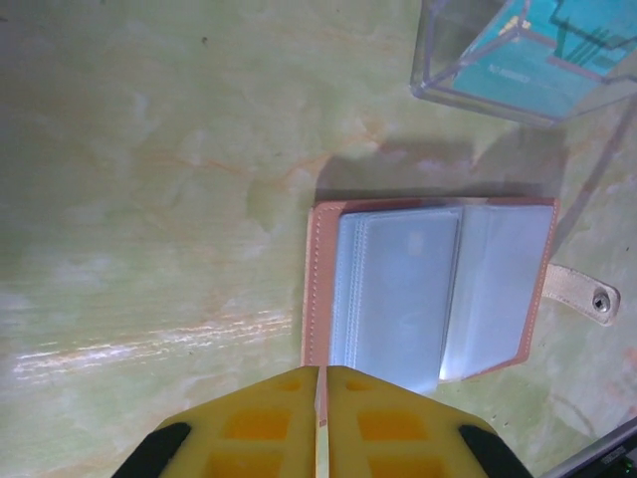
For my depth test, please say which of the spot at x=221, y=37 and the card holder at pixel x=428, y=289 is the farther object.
The card holder at pixel x=428, y=289.
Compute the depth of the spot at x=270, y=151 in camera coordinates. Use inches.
5.6 inches.
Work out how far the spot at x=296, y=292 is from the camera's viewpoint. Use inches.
6.4 inches.
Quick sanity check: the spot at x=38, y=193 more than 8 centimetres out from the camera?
Yes.
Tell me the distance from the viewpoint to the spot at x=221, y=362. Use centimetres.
15.3 centimetres.
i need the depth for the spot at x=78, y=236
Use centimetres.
11.8 centimetres.
